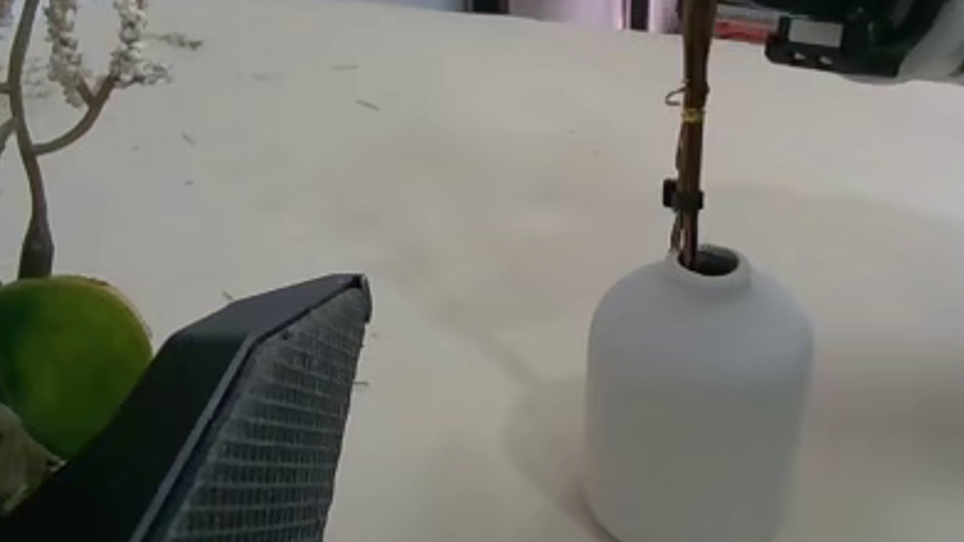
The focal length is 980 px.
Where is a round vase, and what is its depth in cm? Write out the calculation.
Pixel: (698, 402)
Opposite edges: (584, 405), (803, 417)
Size in pixels = sqrt((803 - 584)**2 + (417 - 405)**2) = 219 px
Real size ~ 6.8 cm
Distance = focal length * real size / size in pixels = 980 * 6.8 / 219 = 30.4 cm
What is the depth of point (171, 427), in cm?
6.7
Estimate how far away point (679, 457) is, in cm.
29.1
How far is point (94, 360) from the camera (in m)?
0.12
